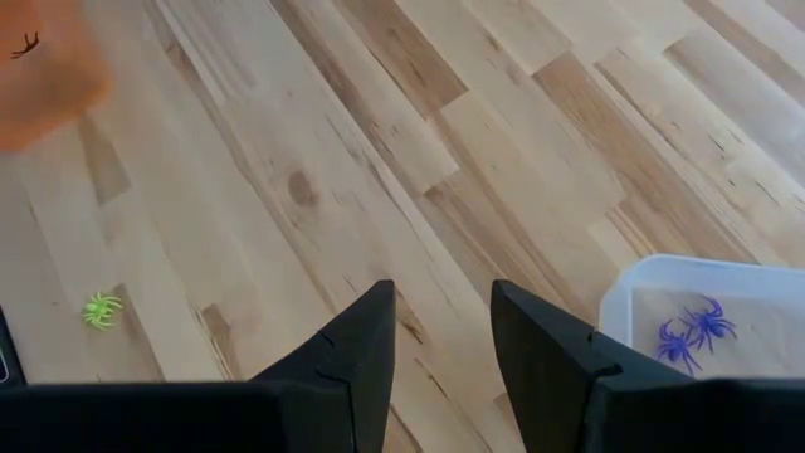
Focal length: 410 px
Seen from the camera, in which direction would pushing the green spider located at (102, 306) sideways first bring it nearer to the purple spider located at (674, 345): left or right?
[A] right [B] left
[A]
After rotating the image 180 degrees, does the green spider located at (102, 306) appear to the left of the purple spider located at (674, 345)?
[A] no [B] yes
[A]
